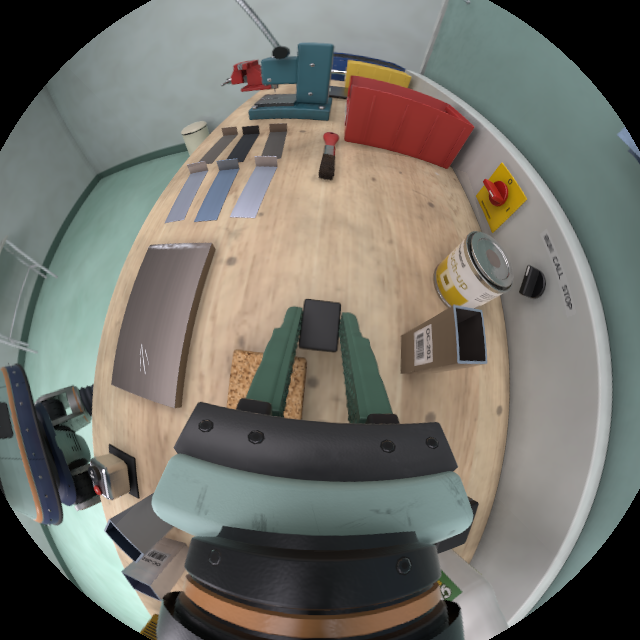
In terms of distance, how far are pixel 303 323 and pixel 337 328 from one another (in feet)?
0.09

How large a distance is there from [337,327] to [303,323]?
0.086 feet

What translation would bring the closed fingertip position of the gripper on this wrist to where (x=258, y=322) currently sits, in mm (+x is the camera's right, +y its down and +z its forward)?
(-61, 3, 39)

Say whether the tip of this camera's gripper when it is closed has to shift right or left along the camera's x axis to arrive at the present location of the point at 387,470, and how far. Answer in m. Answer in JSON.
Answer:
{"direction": "right", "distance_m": 0.017}

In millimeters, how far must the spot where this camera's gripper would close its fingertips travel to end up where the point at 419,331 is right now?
86

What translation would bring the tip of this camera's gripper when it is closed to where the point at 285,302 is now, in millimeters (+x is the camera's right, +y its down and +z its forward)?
(-35, -17, 47)

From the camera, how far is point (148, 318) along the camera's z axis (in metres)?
0.18

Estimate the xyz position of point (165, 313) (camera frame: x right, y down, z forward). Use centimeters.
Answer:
(-16.1, -0.7, 18.8)

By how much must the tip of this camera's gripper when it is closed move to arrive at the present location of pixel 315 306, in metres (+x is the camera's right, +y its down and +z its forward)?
(-0.004, -0.010, 0.002)

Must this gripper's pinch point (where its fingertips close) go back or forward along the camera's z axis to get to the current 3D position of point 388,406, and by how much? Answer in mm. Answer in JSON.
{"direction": "back", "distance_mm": 88}

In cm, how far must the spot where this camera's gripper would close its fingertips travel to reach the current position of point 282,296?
6.7

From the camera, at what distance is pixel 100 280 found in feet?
3.49

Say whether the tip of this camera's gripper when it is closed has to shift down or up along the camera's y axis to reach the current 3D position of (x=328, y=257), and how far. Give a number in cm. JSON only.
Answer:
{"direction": "up", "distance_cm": 6.9}

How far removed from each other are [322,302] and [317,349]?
3.7cm

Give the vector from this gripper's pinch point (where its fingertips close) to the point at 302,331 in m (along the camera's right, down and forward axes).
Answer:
(-0.014, 0.009, -0.005)

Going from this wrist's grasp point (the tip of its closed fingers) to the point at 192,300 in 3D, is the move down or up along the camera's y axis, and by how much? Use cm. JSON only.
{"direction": "up", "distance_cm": 1.9}

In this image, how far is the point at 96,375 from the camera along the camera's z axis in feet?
0.55

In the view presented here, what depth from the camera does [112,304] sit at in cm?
19.8

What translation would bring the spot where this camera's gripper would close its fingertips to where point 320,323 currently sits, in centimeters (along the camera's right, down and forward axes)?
(-0.1, 0.3, -0.2)

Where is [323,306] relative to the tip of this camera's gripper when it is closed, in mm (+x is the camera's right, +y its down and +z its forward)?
(2, -10, 2)
